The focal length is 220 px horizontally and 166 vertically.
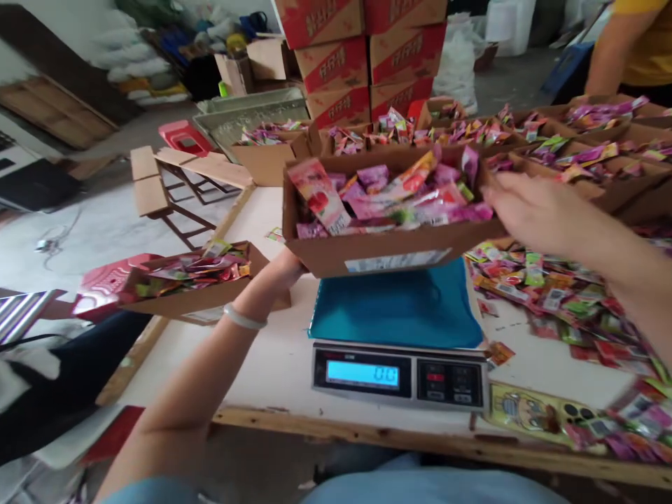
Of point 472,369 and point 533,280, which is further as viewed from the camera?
point 533,280

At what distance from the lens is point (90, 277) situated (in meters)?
0.949

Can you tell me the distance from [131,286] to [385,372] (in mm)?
469

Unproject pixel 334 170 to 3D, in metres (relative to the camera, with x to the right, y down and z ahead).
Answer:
(-0.001, -0.121, 0.249)

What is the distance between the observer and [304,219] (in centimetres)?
22.0

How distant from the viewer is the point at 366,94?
163.3 centimetres

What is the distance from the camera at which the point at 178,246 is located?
67.02 inches

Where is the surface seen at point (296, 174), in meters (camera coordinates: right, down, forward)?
(-0.032, -0.084, 0.184)

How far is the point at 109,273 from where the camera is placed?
3.139 feet

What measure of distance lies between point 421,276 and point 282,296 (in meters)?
0.297

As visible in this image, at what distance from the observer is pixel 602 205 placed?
36.0 centimetres

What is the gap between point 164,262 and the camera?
0.446 m

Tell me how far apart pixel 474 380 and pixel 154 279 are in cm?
57.9

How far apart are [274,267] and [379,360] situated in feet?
0.858

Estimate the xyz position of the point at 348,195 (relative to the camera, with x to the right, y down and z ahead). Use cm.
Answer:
(1.3, -7.9, 23.4)

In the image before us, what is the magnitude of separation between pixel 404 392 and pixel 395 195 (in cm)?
38.4

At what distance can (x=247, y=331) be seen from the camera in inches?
11.07

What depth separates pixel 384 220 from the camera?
0.206m

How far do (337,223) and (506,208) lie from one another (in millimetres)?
144
